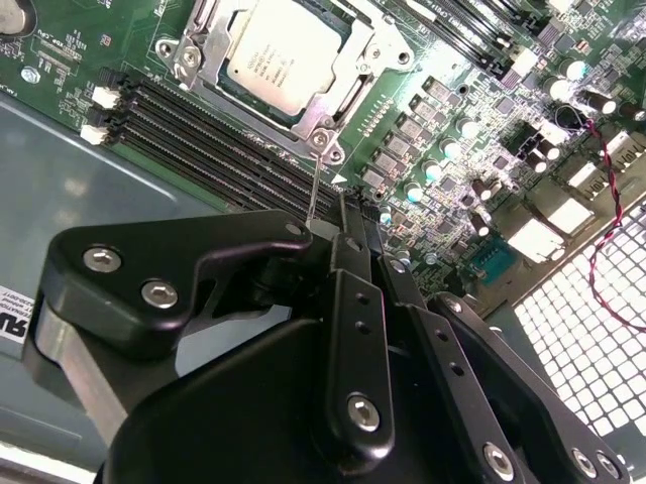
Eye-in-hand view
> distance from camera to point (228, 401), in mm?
Roughly 63 millimetres
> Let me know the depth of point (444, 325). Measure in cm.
Roughly 10.0 centimetres
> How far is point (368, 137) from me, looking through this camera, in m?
Roughly 0.201 metres
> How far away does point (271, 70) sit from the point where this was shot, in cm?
Roughly 17.9 centimetres
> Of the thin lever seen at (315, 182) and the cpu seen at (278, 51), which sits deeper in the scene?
The thin lever
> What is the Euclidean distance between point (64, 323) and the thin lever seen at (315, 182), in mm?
Roughly 153 millimetres
